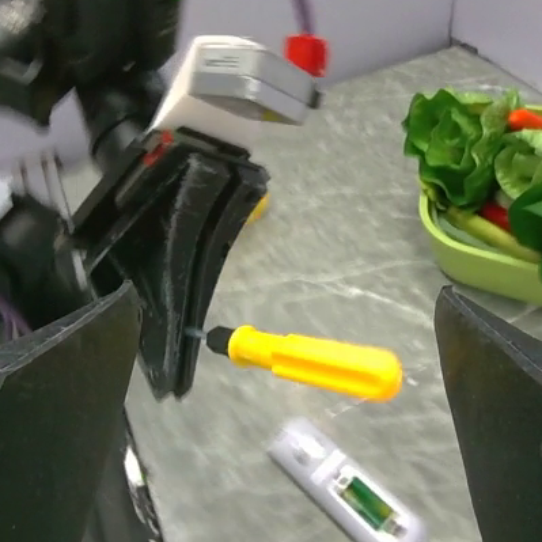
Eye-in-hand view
**Question:** Which direction in the camera image, right or left, would you advise sending the gripper so it ends up farther from the remote?
**Answer:** Left

**Question:** If this picture were rotated 90 degrees counterclockwise, which of the remote or the yellow handle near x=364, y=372 would be further left?
**Answer:** The yellow handle

**Question:** If a photographer sorted just the remote and the yellow handle into near and far layers, would the remote go in the background or the foreground?
**Answer:** The background

**Question:** Imagine walking toward the camera from a point far beyond both objects along its line of sight. Which would you reach first, the remote or the yellow handle?
**Answer:** The remote

**Question:** If a hook dragged the yellow handle horizontally until it lined up with the picture's centre, would it move right or left?
**Answer:** Left

**Question:** To protect a centred gripper from the remote, on which side should a bumper pad go, left or right?
**Answer:** Right

